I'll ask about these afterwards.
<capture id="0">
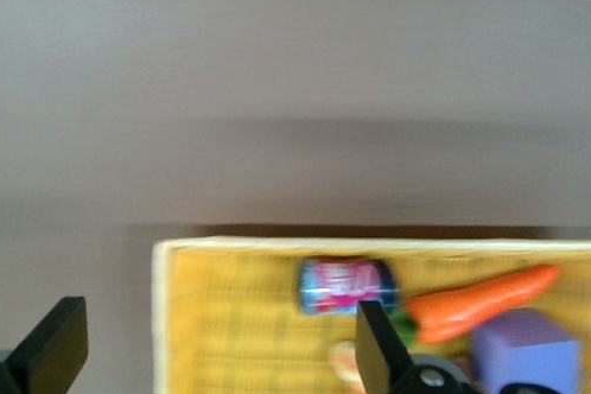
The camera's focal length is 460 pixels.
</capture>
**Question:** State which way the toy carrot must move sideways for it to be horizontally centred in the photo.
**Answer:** left

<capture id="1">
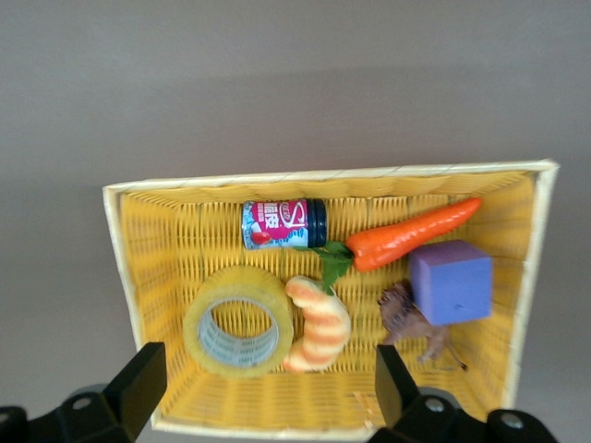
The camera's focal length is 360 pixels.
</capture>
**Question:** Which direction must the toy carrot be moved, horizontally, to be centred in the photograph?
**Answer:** left

